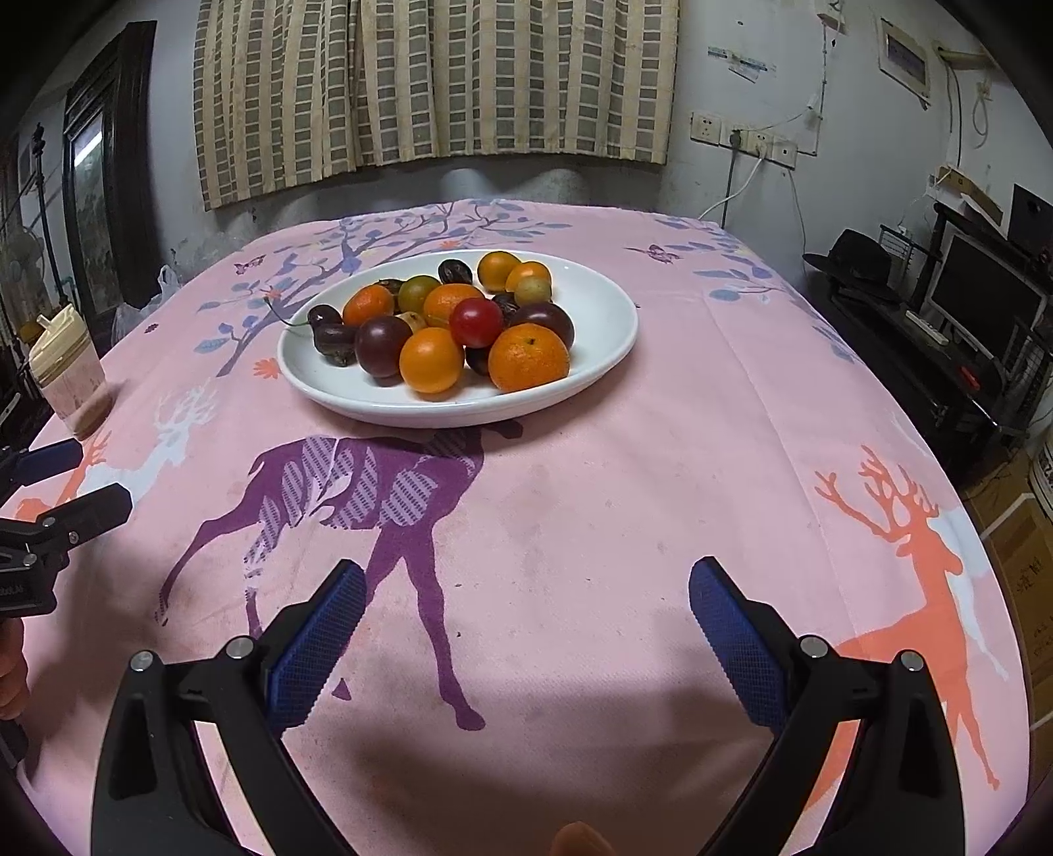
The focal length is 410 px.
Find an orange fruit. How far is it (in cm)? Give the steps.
Pixel: (528, 355)
Opposite edges: (488, 365), (565, 346)
Apparent size = √((565 − 488)² + (365 − 346)²) = 79 px
True size ≈ 4.2 cm
Distance = focal length × true size / apparent size = 410 × 4.2 / 79 = 21.8 cm
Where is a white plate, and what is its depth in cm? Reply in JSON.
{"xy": [601, 310], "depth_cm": 29.6}
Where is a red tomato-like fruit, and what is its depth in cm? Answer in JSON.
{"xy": [477, 322], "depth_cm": 20.9}
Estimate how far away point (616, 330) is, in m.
0.262
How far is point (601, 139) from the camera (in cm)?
73.4
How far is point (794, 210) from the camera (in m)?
0.870
